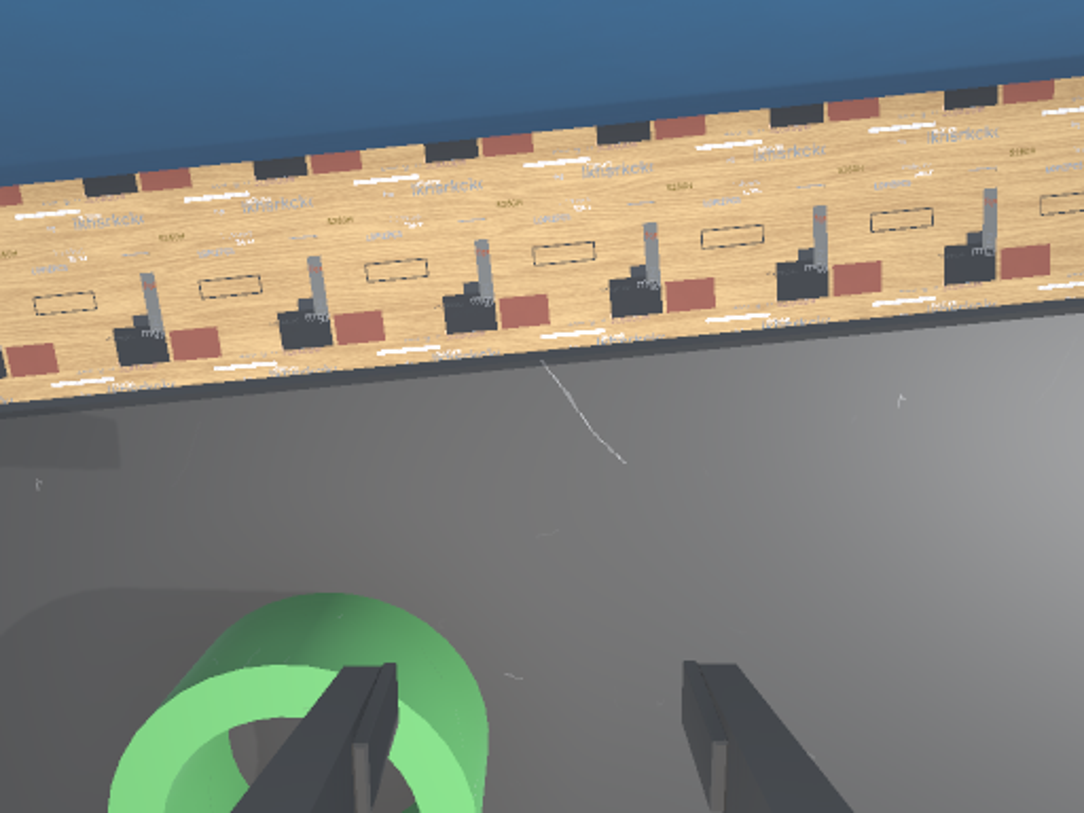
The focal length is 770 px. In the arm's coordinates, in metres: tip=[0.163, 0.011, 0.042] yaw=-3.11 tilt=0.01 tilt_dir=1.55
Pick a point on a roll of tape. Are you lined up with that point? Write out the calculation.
Roll of tape: at (286, 680)
Going straight down, the gripper lands at: (539, 498)
Gap right in the picture ≈ -0.071 m
Gap up in the picture ≈ -0.039 m
Picture right, in the arm's axes = (cos(yaw), sin(yaw)) = (cos(-3.11), sin(-3.11)) = (-1.000, -0.032)
Picture up, in the arm's axes = (-sin(yaw), cos(yaw)) = (0.032, -1.000)
Move = gap right × picture right + gap up × picture up = -0.071 × (-1.000, -0.032) + (-0.039) × (0.032, -1.000) = (0.070, 0.041) m
Goal = tip + move = (0.163, 0.011) + (0.070, 0.041) = (0.233, 0.052) m
Distance to move = √(0.070² + 0.041²) = 0.081 m
Lined up (within 0.02 m)? 0.081 ≥ 0.02, so no
